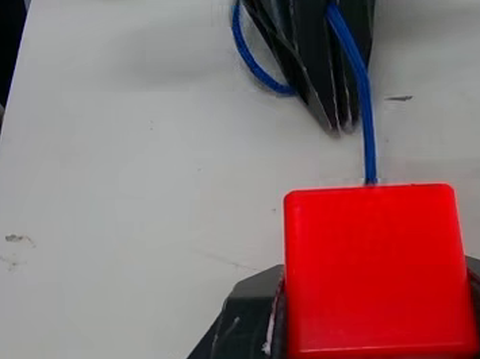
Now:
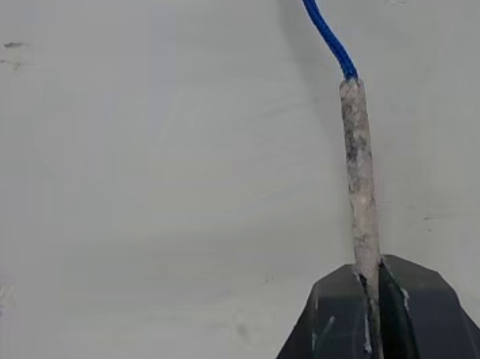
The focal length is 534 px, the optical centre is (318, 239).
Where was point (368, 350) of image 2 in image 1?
on the gripper
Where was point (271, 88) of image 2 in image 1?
hidden
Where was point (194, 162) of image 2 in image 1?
out of view
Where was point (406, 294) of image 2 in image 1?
on the gripper
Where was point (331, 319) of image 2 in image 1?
on the gripper
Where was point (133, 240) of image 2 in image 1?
out of view
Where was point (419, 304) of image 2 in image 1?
on the gripper
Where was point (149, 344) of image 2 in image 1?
out of view
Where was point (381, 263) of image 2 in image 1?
on the gripper
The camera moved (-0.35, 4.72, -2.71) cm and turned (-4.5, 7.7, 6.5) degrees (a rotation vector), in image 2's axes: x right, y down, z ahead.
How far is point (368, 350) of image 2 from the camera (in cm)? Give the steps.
Match in image 1: it moves with the camera, so can't triangulate
Depth by eye: about 6.8 cm
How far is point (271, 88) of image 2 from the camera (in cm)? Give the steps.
Match in image 1: hidden, so can't triangulate
Depth by eye: about 12.9 cm
